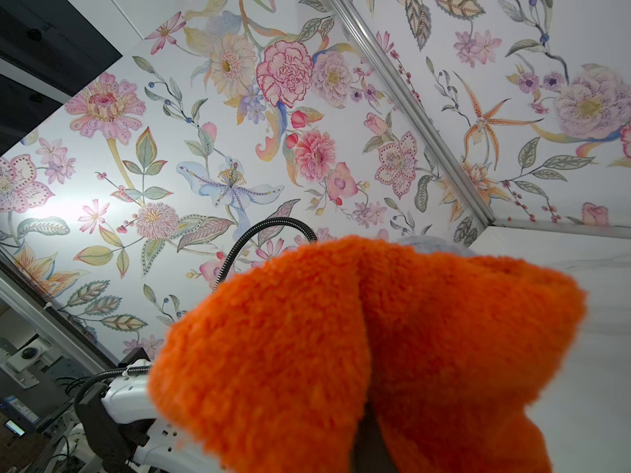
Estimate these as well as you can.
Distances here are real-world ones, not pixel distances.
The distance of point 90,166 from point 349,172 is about 26 inches.
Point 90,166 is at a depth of 26 inches.
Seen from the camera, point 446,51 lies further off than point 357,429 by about 20 inches.
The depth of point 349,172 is 30 inches.
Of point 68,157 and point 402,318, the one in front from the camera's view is point 402,318.
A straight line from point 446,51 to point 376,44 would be 9 inches long.
